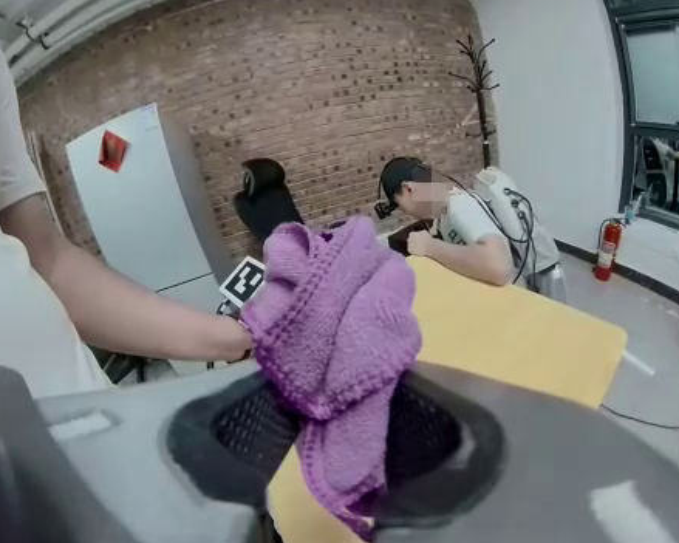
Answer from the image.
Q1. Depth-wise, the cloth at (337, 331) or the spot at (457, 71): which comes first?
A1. cloth at (337, 331)

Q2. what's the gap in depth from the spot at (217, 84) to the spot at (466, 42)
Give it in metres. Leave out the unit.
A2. 0.19

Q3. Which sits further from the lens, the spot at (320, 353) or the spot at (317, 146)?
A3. spot at (317, 146)

